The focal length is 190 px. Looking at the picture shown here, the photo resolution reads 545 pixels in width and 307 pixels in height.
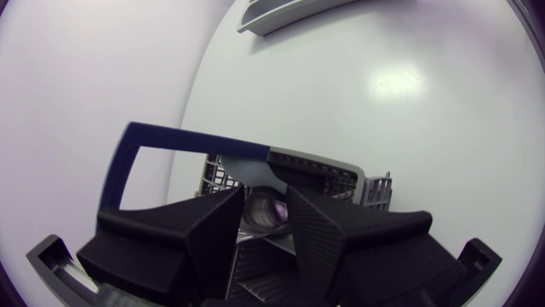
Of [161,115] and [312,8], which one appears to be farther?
[161,115]

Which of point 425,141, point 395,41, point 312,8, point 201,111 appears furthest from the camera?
point 201,111

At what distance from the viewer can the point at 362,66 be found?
21.7 centimetres

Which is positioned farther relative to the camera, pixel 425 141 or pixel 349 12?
pixel 349 12

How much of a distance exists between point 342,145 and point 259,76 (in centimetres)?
22.4

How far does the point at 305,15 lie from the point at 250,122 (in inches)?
9.06

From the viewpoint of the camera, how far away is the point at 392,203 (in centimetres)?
15.6

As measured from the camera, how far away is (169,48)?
0.583 m

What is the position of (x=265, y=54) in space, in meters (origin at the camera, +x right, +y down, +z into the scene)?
(0.001, -0.176, 0.374)

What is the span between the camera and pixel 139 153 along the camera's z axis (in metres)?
0.516

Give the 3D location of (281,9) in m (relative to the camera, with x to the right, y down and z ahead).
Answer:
(0.030, -0.231, 0.289)

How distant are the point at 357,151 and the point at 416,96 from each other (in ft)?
0.315

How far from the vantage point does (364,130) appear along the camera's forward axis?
0.653 ft

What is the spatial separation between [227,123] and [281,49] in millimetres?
185

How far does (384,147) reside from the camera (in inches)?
7.01

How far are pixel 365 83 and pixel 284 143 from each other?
14.0 centimetres

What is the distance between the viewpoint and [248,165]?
0.389 ft

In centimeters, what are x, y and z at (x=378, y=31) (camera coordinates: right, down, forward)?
(16.0, -15.0, 20.6)

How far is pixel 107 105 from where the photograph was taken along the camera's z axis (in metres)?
0.442

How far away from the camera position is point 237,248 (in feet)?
0.444

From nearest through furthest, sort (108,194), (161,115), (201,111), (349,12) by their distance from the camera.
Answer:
1. (108,194)
2. (349,12)
3. (201,111)
4. (161,115)

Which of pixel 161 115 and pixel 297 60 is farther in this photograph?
pixel 161 115

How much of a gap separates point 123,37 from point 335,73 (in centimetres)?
66.1
